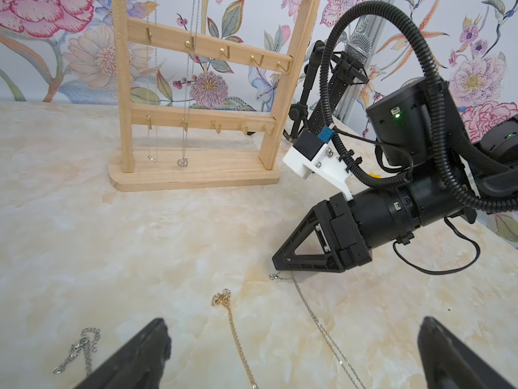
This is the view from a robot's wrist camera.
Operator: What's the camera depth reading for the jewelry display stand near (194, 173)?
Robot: 37.9cm
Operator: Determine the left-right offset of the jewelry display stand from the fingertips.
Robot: 14.9cm left
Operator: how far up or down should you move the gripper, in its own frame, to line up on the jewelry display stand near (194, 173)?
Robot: 6.5cm down
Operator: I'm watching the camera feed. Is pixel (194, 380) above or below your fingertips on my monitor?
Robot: below
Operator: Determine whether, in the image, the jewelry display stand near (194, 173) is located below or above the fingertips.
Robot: above
